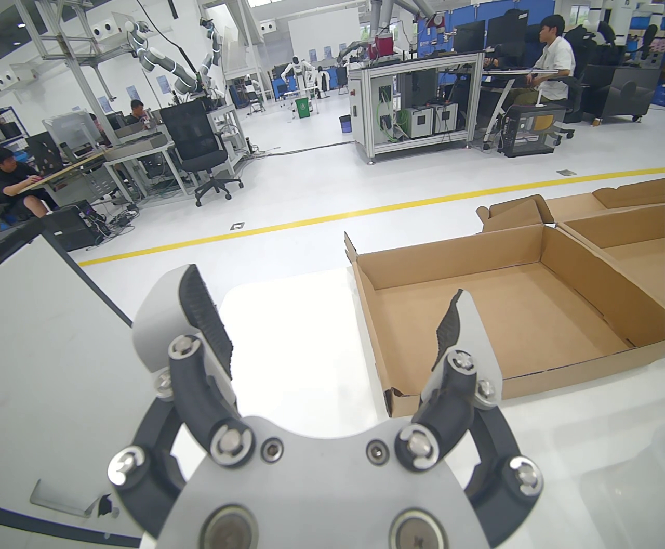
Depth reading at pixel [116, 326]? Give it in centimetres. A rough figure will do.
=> 49 centimetres.
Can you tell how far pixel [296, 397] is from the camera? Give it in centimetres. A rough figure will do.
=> 31 centimetres.
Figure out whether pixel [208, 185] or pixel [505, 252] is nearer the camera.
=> Pixel [505, 252].
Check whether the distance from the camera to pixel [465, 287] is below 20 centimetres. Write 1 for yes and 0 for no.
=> 0
